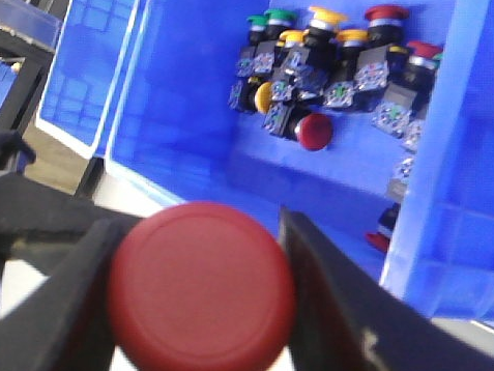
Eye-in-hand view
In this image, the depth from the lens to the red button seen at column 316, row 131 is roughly 19.8 inches.
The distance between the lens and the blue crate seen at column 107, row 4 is 40.1 inches.
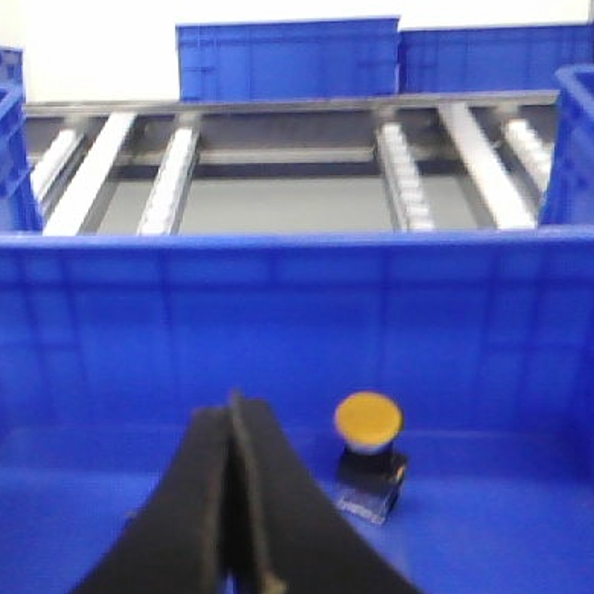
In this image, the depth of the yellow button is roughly 17.3 inches.
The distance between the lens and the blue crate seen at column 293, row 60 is 57.1 inches.
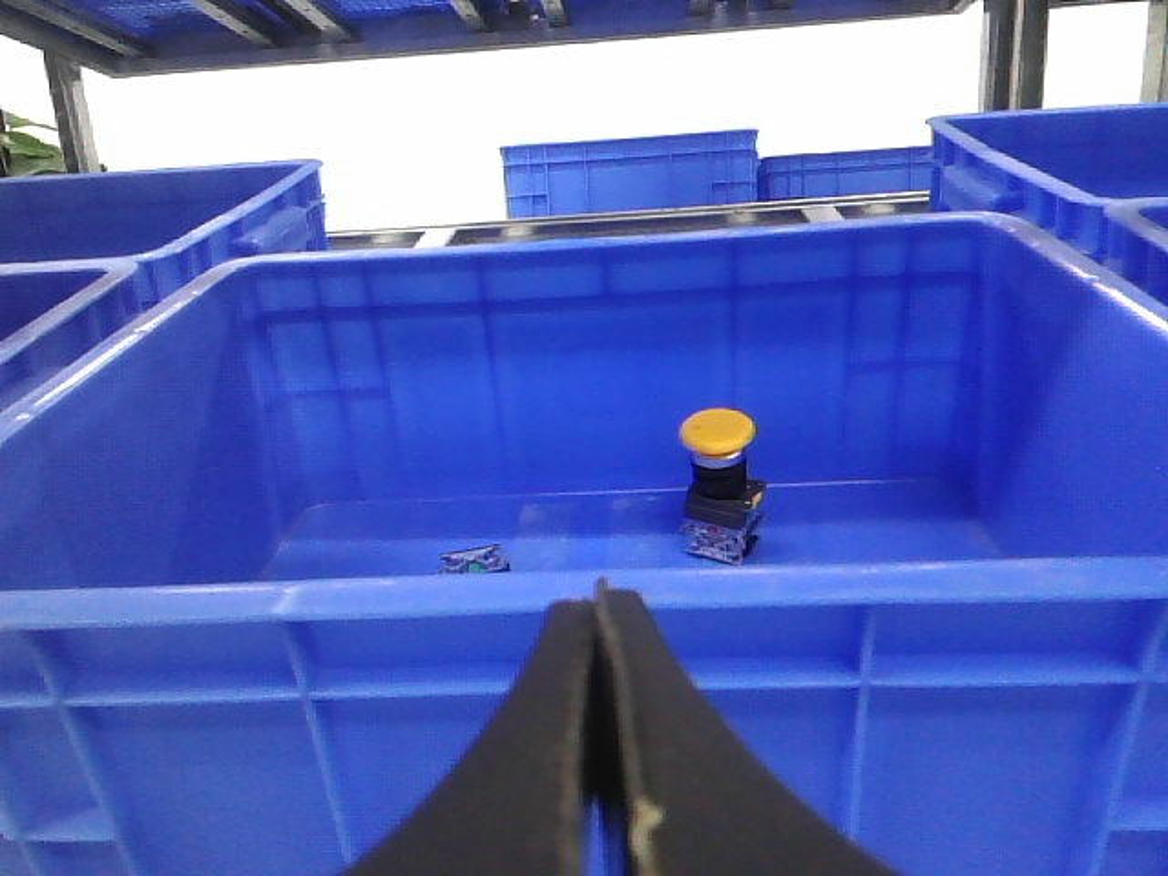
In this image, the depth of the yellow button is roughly 18.1 inches.
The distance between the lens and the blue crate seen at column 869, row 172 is 71.4 inches.
